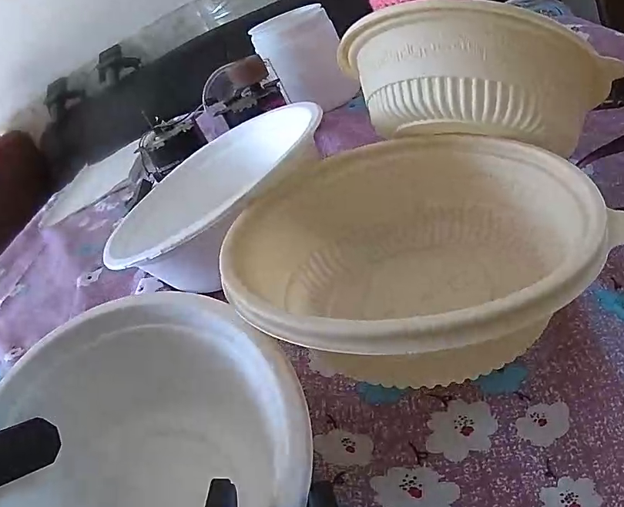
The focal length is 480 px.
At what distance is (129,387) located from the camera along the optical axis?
0.166m

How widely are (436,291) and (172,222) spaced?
0.613ft

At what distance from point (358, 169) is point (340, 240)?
0.122 ft

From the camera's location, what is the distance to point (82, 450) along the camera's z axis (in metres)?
0.156

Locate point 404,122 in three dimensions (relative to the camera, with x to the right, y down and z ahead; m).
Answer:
(0.046, -0.066, 0.225)

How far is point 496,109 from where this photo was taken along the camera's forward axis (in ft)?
0.633

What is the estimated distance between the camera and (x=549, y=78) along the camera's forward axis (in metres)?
0.182

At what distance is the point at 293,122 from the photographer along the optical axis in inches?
11.31

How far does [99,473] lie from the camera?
0.504ft

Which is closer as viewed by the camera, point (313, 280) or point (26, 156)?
point (313, 280)

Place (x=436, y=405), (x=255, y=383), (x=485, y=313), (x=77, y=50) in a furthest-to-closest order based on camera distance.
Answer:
(x=77, y=50) > (x=436, y=405) > (x=255, y=383) > (x=485, y=313)

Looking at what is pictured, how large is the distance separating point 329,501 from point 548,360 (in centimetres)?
10.0

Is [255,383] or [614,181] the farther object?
[614,181]

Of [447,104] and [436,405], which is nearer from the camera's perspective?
[436,405]

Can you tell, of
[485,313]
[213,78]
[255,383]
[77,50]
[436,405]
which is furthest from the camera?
[77,50]

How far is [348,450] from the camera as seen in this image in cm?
15.4

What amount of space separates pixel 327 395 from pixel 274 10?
4.900ft

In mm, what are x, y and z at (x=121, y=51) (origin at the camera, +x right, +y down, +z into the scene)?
(-686, -816, 1600)

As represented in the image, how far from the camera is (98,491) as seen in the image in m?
0.149

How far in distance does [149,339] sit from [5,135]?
2.014 metres

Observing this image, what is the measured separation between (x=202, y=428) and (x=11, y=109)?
212.1 centimetres

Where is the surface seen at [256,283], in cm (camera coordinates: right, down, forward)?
(-2.2, 1.1, 18.3)

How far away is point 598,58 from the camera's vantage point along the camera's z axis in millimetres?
177
